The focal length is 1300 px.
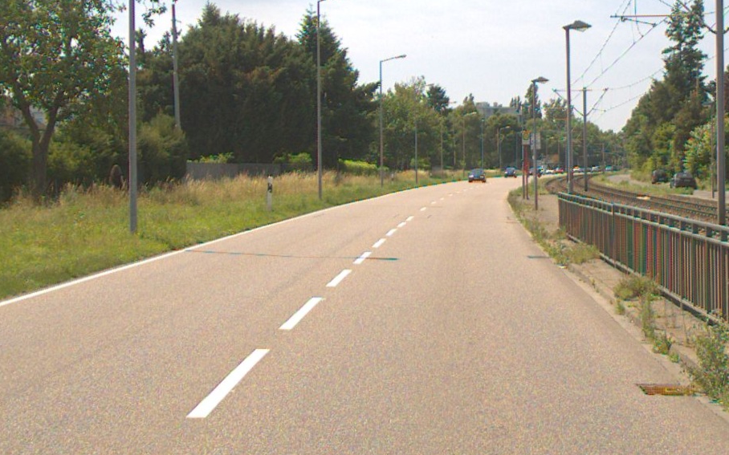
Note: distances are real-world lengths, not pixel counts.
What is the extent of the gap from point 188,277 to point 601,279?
5534 millimetres

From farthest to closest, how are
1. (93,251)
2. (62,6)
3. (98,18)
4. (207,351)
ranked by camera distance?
(98,18) > (62,6) > (93,251) > (207,351)

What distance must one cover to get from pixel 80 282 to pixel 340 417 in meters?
9.97

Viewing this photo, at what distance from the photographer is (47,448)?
23.5ft

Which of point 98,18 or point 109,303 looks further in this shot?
point 98,18

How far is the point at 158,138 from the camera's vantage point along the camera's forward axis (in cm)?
7006

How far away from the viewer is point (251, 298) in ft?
49.5

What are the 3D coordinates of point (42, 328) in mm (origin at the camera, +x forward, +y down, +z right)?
(12487, 903, -3021)

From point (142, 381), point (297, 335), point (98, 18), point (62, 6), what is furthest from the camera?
point (98, 18)

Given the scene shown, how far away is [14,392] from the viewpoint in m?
8.86

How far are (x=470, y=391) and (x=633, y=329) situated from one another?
12.4 ft

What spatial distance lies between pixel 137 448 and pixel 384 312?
6.68m

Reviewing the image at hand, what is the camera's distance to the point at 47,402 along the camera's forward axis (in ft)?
28.1

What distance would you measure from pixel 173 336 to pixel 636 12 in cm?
2817

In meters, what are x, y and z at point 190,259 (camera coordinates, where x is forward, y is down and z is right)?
(21.42, 0.49, -2.82)

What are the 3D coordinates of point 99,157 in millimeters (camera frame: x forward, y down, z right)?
(60449, -3065, -12140)

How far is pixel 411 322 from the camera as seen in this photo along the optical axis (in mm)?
12757

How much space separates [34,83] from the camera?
152ft

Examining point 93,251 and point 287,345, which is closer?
point 287,345

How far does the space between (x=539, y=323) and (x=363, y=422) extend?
518 centimetres

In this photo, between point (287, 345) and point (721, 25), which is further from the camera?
point (721, 25)

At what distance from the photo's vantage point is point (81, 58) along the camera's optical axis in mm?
44833

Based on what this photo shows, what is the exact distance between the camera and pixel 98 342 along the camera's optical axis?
11.5m
